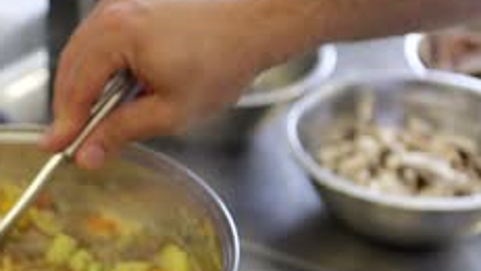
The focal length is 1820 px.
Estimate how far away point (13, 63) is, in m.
1.316
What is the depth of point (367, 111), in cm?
126.2
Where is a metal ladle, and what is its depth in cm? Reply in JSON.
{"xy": [57, 159], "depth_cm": 102.7}
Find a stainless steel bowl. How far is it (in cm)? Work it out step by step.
Position in the image: (265, 99)
Edges: (186, 140), (336, 53)
Span in pixels = sqrt((336 - 186)**2 + (140 - 53)**2) = 173 px
Physical span ~ 12.1 cm
Distance from the camera = focal length * physical span / span in pixels = 1820 * 12.1 / 173 = 127.3 cm
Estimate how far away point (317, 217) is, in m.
1.206
